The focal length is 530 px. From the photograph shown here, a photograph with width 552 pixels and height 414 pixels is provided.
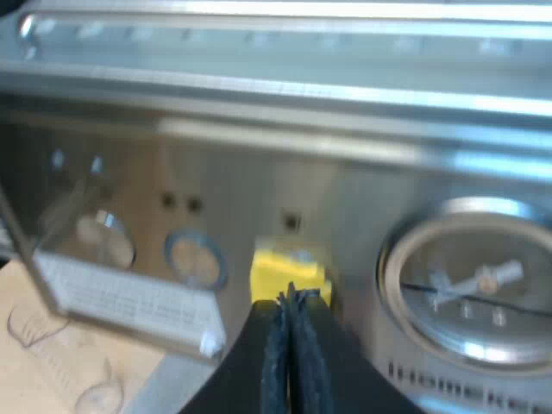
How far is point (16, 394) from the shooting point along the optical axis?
1.533ft

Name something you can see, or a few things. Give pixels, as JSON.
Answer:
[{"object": "round gauge", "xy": [474, 285]}, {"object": "yellow button", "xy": [290, 266]}]

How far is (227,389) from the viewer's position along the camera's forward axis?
0.074m
